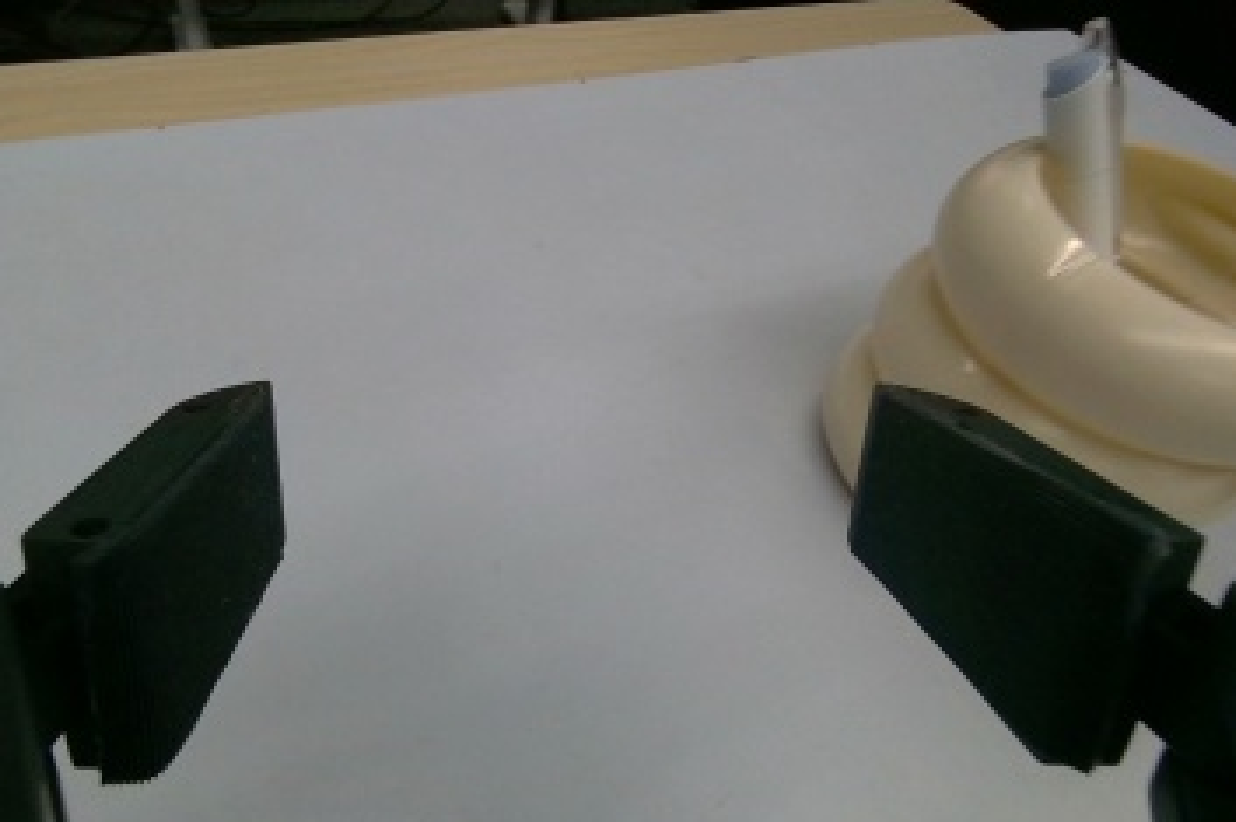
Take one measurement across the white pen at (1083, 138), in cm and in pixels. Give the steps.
Physical size ≈ 1.8 cm
Endpoints: (1045, 138), (1122, 138)
Size in the image = 1122 - 1045 = 77 px
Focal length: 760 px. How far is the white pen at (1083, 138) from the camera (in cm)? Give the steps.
Distance from the camera = focal length · physical size / size in the image = 760 · 1.8 / 77 = 17.8 cm
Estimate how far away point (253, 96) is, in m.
0.359
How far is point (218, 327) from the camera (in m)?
0.240
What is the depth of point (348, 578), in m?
0.194
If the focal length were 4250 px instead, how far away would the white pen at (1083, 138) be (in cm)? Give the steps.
Distance from the camera = focal length · physical size / size in the image = 4250 · 1.8 / 77 = 99.4 cm
